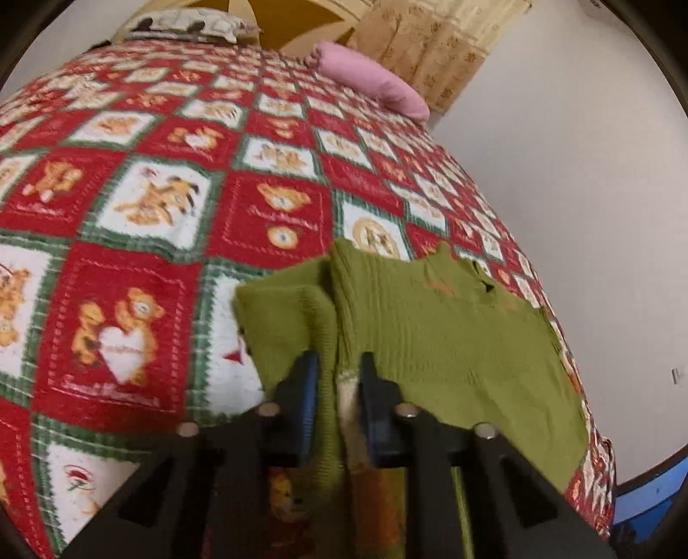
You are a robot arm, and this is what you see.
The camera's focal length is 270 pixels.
Q1. Is point column 311, row 223 out past 30 centimetres from the camera?
(a) No
(b) Yes
A1. (a)

Q2. What's the distance to point column 481, row 253 from the camera position?
(a) 36.0 centimetres
(b) 16.5 centimetres
A2. (a)

Q3. Give me the range from the camera to point column 199, row 300.
(a) 17.6 centimetres
(b) 12.3 centimetres
A3. (b)

Q4. Which is nearer to us in this shot, point column 289, row 231 or point column 413, row 117?
(a) point column 413, row 117
(b) point column 289, row 231
A4. (b)

Q5. I'm wondering how far point column 311, row 223 is from point column 481, row 253.
(a) 29.4 centimetres
(b) 51.1 centimetres
(c) 16.9 centimetres
(d) 9.8 centimetres
A5. (a)

